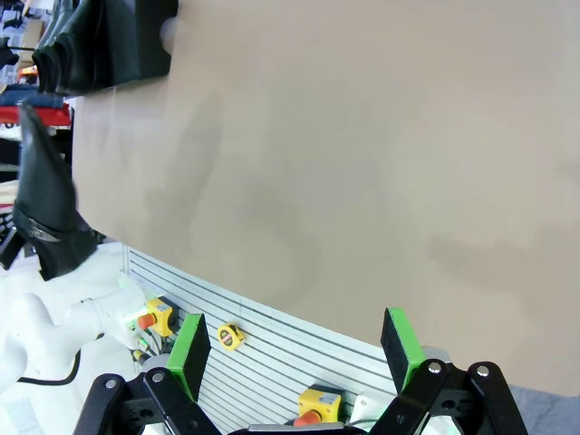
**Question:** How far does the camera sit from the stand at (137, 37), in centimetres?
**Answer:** 44.9

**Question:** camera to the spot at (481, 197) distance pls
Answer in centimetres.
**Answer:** 28.4

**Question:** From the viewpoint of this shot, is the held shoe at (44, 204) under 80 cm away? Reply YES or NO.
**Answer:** YES

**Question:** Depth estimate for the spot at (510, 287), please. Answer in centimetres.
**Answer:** 27.4

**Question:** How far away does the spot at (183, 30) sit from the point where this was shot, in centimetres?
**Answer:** 49.0

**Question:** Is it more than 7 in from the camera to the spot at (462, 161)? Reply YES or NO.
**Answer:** YES

